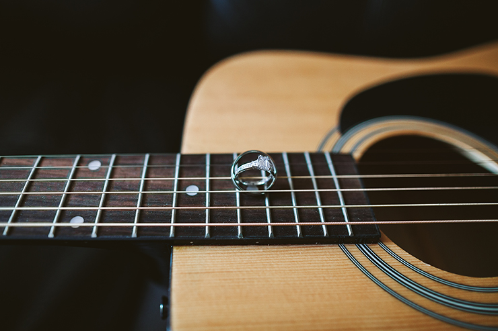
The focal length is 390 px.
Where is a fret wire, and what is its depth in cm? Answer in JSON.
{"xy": [316, 193], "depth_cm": 20.6}
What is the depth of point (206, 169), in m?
0.210
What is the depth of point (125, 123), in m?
0.287
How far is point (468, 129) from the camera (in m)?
0.269
